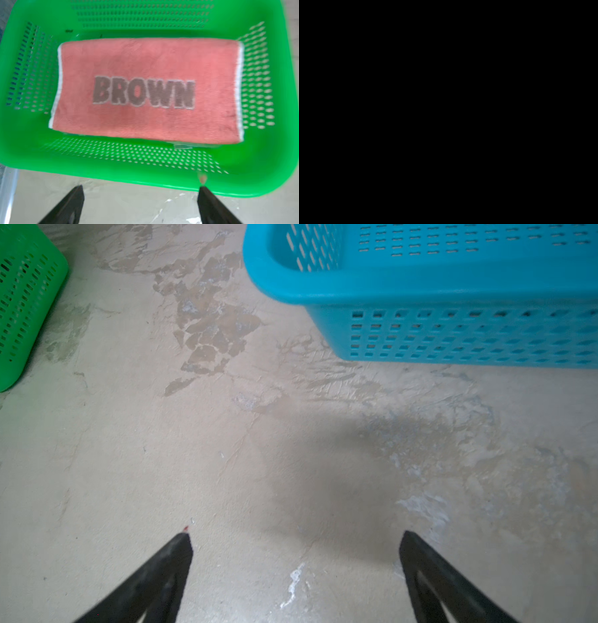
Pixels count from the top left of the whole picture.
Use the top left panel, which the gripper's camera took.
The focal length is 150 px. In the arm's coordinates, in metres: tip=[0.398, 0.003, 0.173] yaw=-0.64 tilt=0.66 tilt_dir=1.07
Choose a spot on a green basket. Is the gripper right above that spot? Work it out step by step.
Green basket: pixel (98, 172)
Going straight down, the gripper lands at: (147, 152)
Gap right in the image ≈ -0.050 m
Gap up in the image ≈ -0.013 m
Image right, in the arm's axes = (cos(yaw), sin(yaw)) = (cos(-0.64), sin(-0.64)) = (0.802, -0.597)
Image up, in the arm's axes = (-sin(yaw), cos(yaw)) = (0.597, 0.802)
Move = gap right * image right + gap up * image up = -0.050 * (0.802, -0.597) + (-0.013) * (0.597, 0.802) = (-0.048, 0.019) m
Goal = tip + move = (0.398, 0.003) + (-0.048, 0.019) = (0.350, 0.022) m
Length of the move = sqrt((-0.048)^2 + 0.019^2) = 0.052 m
Lined up (within 0.02 m)? 0.052 >= 0.02, so no
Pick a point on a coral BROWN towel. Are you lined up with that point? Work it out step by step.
Coral BROWN towel: pixel (148, 88)
Going straight down, the gripper lands at: (147, 152)
Gap right in the image ≈ 0.002 m
Gap up in the image ≈ 0.083 m
Image right, in the arm's axes = (cos(yaw), sin(yaw)) = (cos(-0.64), sin(-0.64)) = (0.802, -0.597)
Image up, in the arm's axes = (-sin(yaw), cos(yaw)) = (0.597, 0.802)
Move = gap right * image right + gap up * image up = 0.002 * (0.802, -0.597) + 0.083 * (0.597, 0.802) = (0.051, 0.065) m
Goal = tip + move = (0.398, 0.003) + (0.051, 0.065) = (0.449, 0.068) m
Length of the move = sqrt(0.051^2 + 0.065^2) = 0.083 m
Lined up (within 0.02 m)? 0.083 >= 0.02, so no
